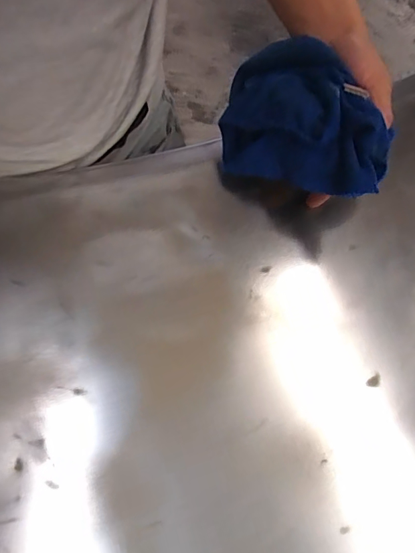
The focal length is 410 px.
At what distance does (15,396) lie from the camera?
1.152 ft

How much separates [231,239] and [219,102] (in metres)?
1.37

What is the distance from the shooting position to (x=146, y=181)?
0.41 m

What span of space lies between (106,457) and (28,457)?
62 millimetres

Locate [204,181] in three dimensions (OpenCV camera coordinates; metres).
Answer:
(-0.003, -0.096, 0.417)

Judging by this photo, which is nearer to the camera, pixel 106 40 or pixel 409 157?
pixel 106 40

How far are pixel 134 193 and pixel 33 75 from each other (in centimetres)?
12.8

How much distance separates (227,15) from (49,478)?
1769 mm

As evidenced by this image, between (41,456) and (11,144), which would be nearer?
(41,456)

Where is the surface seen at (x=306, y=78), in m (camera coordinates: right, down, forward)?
(0.084, -0.168, 0.353)

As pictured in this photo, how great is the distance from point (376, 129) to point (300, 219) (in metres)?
0.11

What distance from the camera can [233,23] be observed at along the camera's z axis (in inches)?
64.39

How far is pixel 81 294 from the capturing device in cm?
38.4

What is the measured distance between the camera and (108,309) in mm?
379

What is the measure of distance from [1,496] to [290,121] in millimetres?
383

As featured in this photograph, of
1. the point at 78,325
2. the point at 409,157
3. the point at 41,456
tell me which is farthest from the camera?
the point at 409,157

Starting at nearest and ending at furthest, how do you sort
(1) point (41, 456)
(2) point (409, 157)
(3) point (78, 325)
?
(1) point (41, 456)
(3) point (78, 325)
(2) point (409, 157)

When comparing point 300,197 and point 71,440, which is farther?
point 300,197

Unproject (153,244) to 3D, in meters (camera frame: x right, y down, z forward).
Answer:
(-0.051, -0.030, 0.391)

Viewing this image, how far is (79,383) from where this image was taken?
36.2 centimetres

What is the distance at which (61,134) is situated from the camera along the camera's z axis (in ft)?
1.31

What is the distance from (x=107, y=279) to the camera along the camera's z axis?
38.6 cm

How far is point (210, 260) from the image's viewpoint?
39.3 cm
